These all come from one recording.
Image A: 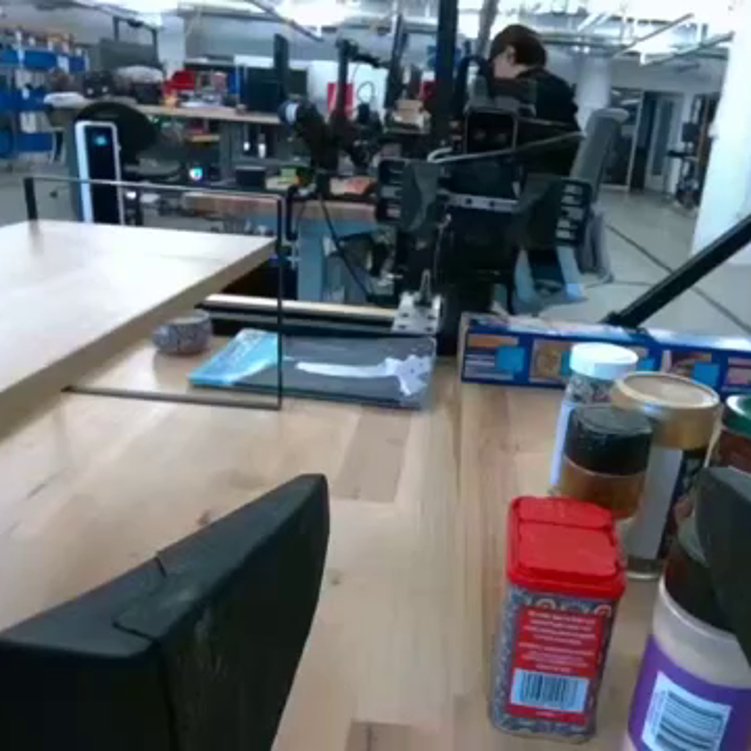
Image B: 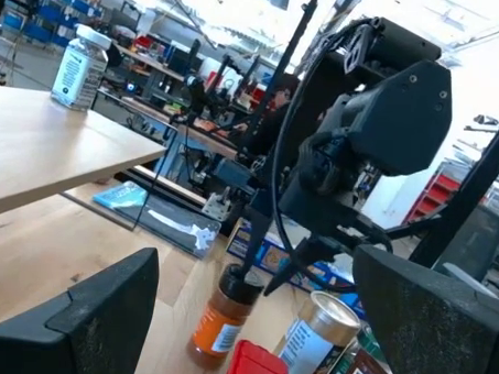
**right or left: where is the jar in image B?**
Left.

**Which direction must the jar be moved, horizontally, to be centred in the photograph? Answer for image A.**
Left.

